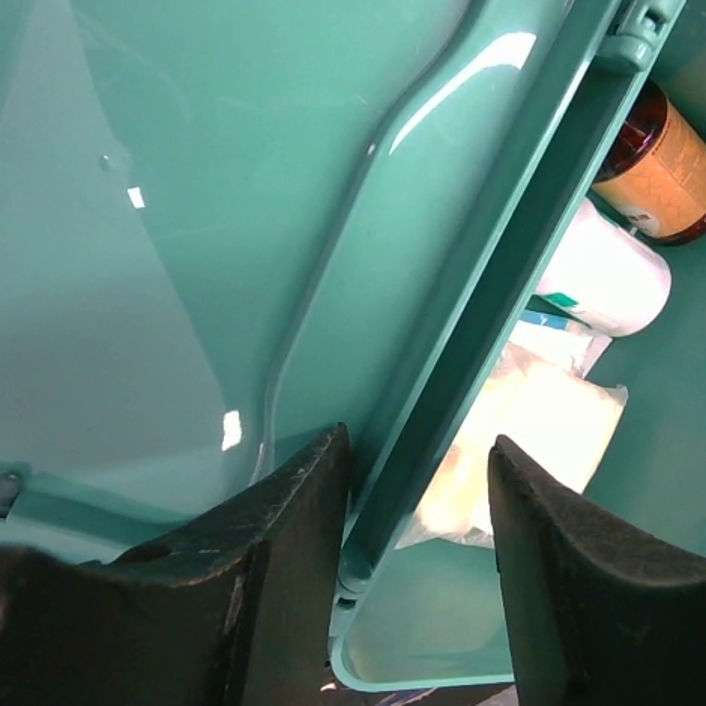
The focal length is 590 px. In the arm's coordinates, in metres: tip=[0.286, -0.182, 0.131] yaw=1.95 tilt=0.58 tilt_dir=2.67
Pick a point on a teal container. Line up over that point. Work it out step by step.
Teal container: at (251, 224)
Spot straight below the gripper: (416, 439)
Error right in the image ≈ -0.029 m
Error up in the image ≈ 0.052 m
Image right, in the arm's axes = (cos(yaw), sin(yaw)) = (cos(1.95), sin(1.95)) = (-0.370, 0.929)
Image up, in the arm's axes = (-sin(yaw), cos(yaw)) = (-0.929, -0.370)
Move = error right × image right + error up × image up = -0.029 × (-0.370, 0.929) + 0.052 × (-0.929, -0.370) = (-0.038, -0.046) m
New position = tip + move = (0.286, -0.182) + (-0.038, -0.046) = (0.248, -0.228) m
Distance to move = √((-0.038)² + (-0.046)²) = 0.060 m
Lined up before moving (within 0.02 m)? 0.060 ≥ 0.02, so no
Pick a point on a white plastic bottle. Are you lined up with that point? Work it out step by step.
White plastic bottle: at (603, 277)
Spot straight below the gripper: (416, 439)
Error right in the image ≈ 0.111 m
Error up in the image ≈ 0.006 m
Image right, in the arm's axes = (cos(yaw), sin(yaw)) = (cos(1.95), sin(1.95)) = (-0.370, 0.929)
Image up, in the arm's axes = (-sin(yaw), cos(yaw)) = (-0.929, -0.370)
Move = error right × image right + error up × image up = 0.111 × (-0.370, 0.929) + 0.006 × (-0.929, -0.370) = (-0.047, 0.101) m
New position = tip + move = (0.286, -0.182) + (-0.047, 0.101) = (0.239, -0.081) m
Distance to move = √((-0.047)² + 0.101²) = 0.111 m
Lined up (within 0.02 m)? 0.111 ≥ 0.02, so no
